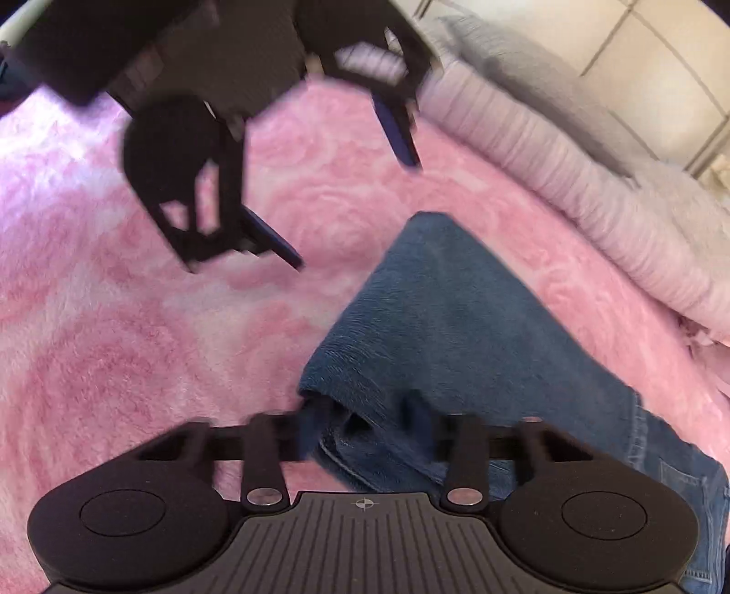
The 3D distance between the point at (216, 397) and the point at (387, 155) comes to 12.5 inches.
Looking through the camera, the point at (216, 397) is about 6.2 inches away.
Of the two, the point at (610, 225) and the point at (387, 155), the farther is the point at (610, 225).
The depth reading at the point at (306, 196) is 10.4 inches.
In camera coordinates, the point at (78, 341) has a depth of 5.5 inches.
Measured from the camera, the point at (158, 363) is 6.0 inches away.
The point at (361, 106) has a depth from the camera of 16.3 inches.
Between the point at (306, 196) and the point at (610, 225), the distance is 19.0 inches.
